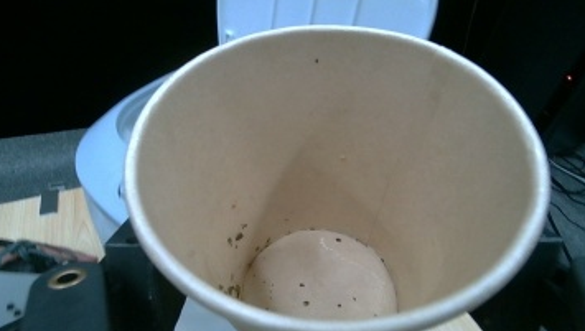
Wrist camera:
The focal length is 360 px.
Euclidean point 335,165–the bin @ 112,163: 15 centimetres
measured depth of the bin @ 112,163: 21 centimetres
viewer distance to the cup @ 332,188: 14 centimetres
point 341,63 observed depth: 9 centimetres
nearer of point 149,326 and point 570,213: point 149,326
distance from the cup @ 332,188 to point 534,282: 8 centimetres
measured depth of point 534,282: 7 centimetres
